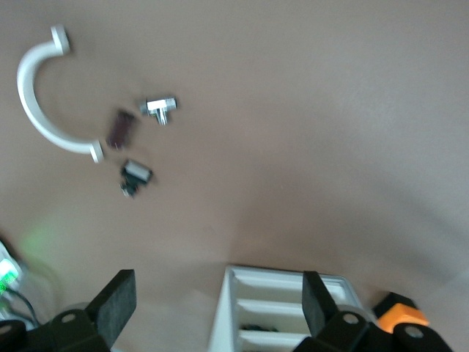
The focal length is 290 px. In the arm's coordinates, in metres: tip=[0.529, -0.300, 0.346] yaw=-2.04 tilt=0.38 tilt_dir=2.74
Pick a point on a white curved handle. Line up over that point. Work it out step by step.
White curved handle: at (57, 47)
Spot straight below the gripper: (223, 121)
Gap right in the image: about -0.233 m
Gap up in the image: about 0.122 m
Image right, in the arm's axes = (cos(yaw), sin(yaw)) = (cos(-2.04), sin(-2.04)) = (-0.452, -0.892)
Image up, in the arm's axes = (-sin(yaw), cos(yaw)) = (0.892, -0.452)
Move = gap right * image right + gap up * image up = -0.233 * (-0.452, -0.892) + 0.122 * (0.892, -0.452) = (0.214, 0.153) m
New position = tip + move = (0.529, -0.300) + (0.214, 0.153) = (0.743, -0.147) m
Distance to move = sqrt(0.214^2 + 0.153^2) = 0.263 m
Lined up before the move (within 0.02 m)? 0.263 >= 0.02, so no
